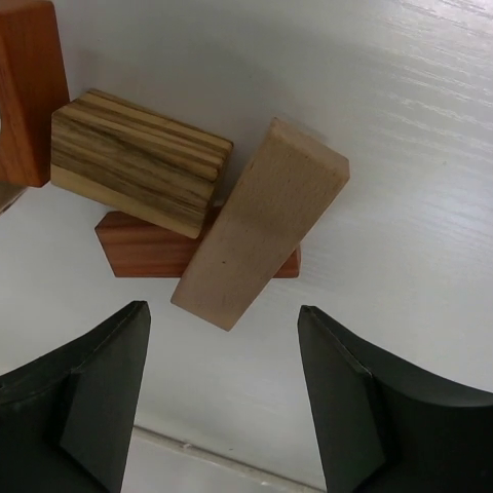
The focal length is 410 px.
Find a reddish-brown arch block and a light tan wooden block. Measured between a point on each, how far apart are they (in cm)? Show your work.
Reddish-brown arch block: pixel (7, 38), depth ≈ 12.3 cm
Light tan wooden block: pixel (290, 182), depth ≈ 13.0 cm
Offset across the image ≈ 9.8 cm
Depth offset = 13.0 − 12.3 = 0.7 cm
Straight-line distance = √(offset across the image² + depth offset²) = √(9.8² + 0.7²) = 9.8 cm
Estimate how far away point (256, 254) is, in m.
0.151
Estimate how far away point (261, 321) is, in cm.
21.4
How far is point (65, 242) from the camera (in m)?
0.209
